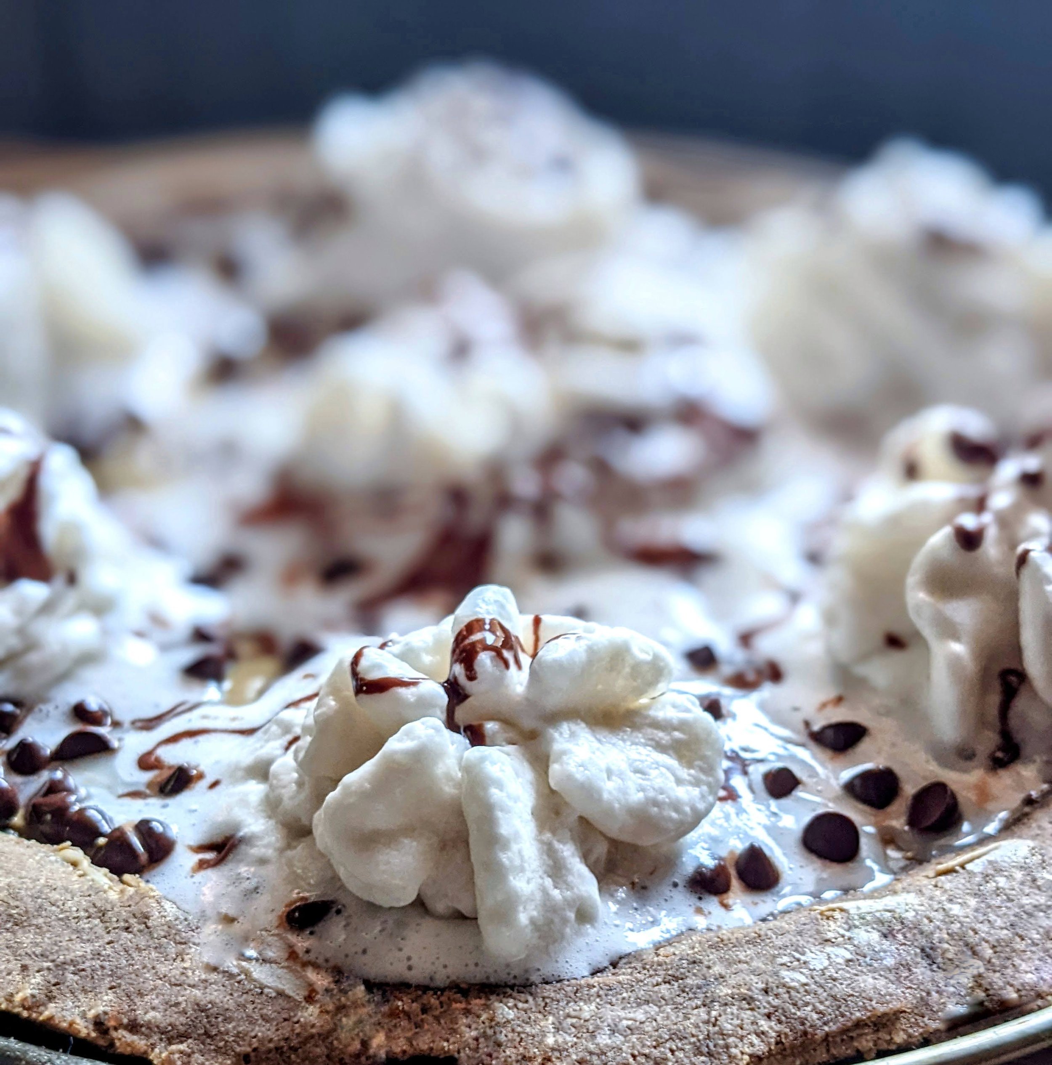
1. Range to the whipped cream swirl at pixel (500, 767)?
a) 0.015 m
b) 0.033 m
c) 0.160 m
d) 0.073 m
c
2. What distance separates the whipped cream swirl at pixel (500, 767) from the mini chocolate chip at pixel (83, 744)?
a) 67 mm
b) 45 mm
b
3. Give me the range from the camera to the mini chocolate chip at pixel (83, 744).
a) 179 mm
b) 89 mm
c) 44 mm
a
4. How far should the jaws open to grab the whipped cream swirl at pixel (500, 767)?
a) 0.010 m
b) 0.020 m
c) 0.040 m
c
